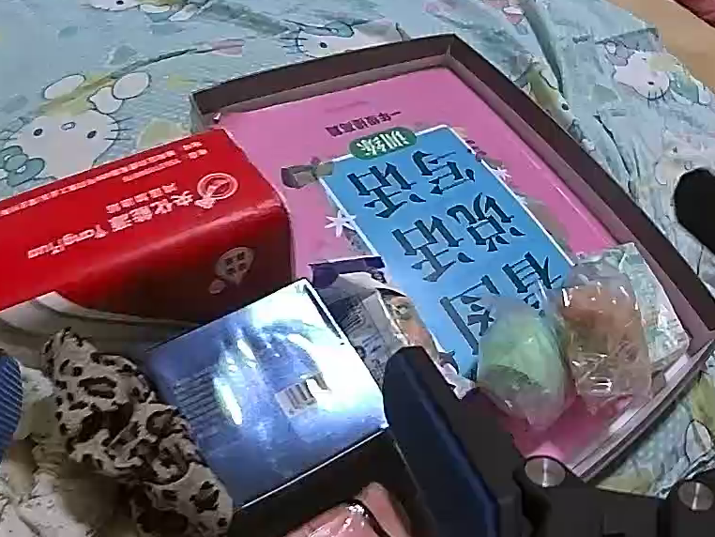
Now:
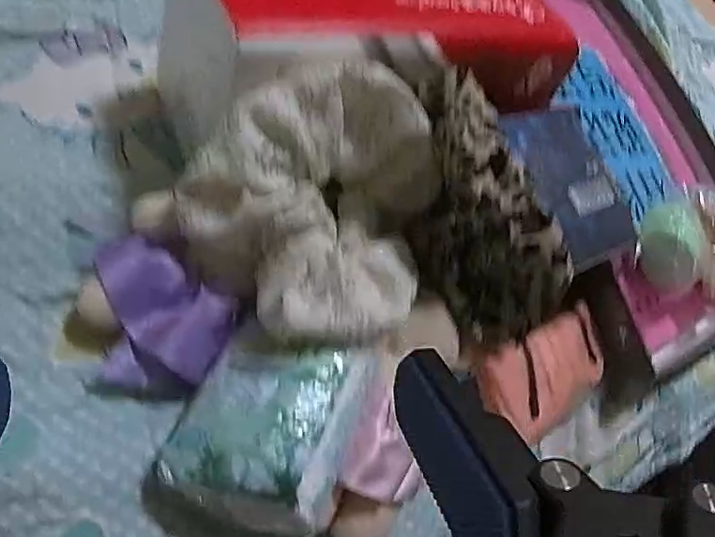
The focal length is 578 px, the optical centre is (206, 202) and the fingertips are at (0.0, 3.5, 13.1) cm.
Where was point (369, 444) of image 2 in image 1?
out of view
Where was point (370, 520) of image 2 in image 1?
out of view
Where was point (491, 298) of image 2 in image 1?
[173, 533]
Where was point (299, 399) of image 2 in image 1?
out of view
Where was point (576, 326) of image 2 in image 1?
[354, 519]
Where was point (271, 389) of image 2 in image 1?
out of view
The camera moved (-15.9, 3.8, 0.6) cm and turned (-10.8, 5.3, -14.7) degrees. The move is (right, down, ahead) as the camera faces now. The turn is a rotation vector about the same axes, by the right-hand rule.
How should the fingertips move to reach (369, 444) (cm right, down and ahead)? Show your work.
Same point in image 1: out of view, so can't triangulate
Depth by eye ~ 16.8 cm
Right of the camera ~ 5.2 cm
Down from the camera ~ 7.7 cm
Offset = (right, down, depth) - fingertips = (5.2, 7.7, 16.8) - (0.0, 3.5, 13.1) = (5.2, 4.2, 3.7) cm
Is that point where the fingertips would close? no
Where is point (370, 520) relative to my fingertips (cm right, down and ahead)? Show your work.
Same point in image 1: out of view, so can't triangulate
Depth by eye ~ 16.6 cm
Right of the camera ~ 5.4 cm
Down from the camera ~ 10.6 cm
Offset = (right, down, depth) - fingertips = (5.4, 10.6, 16.6) - (0.0, 3.5, 13.1) = (5.4, 7.1, 3.5) cm
Is that point where the fingertips would close? no
